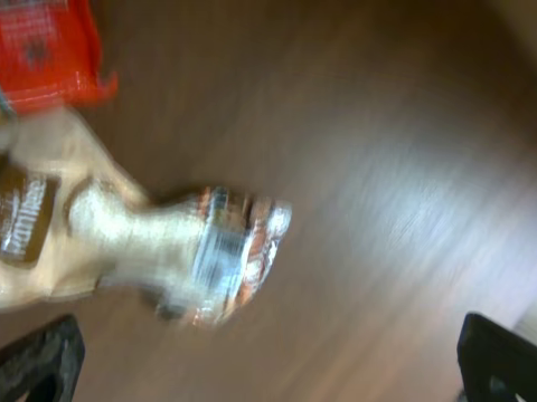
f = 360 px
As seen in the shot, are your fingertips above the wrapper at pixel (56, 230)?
no
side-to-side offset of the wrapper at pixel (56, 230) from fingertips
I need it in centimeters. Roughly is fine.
14 to the left
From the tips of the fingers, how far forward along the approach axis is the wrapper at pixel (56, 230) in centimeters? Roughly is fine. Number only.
13
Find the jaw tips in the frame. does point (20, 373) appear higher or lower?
lower
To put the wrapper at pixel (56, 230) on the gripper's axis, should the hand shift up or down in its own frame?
down
